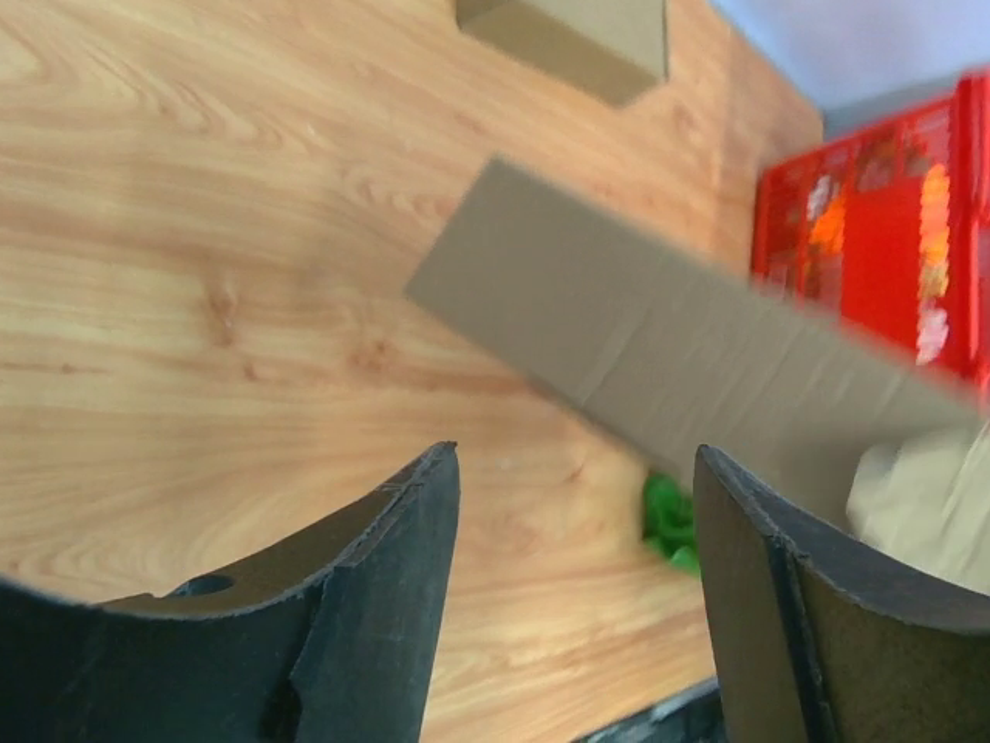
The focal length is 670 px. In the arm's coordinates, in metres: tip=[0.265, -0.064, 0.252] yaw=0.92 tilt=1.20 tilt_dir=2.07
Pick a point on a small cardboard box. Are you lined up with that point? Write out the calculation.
Small cardboard box: pixel (594, 42)
Going straight down, the gripper lands at: (190, 454)
Gap right in the image: about 0.226 m
Gap up in the image: about 0.304 m
Image right, in the arm's axes = (cos(yaw), sin(yaw)) = (cos(0.92), sin(0.92)) = (0.606, 0.796)
Image up, in the arm's axes = (-sin(yaw), cos(yaw)) = (-0.796, 0.606)
Move = gap right * image right + gap up * image up = 0.226 * (0.606, 0.796) + 0.304 * (-0.796, 0.606) = (-0.105, 0.364) m
Goal = tip + move = (0.265, -0.064) + (-0.105, 0.364) = (0.160, 0.300) m
Distance to move = sqrt((-0.105)^2 + 0.364^2) = 0.379 m
Lined up (within 0.02 m)? 0.379 >= 0.02, so no
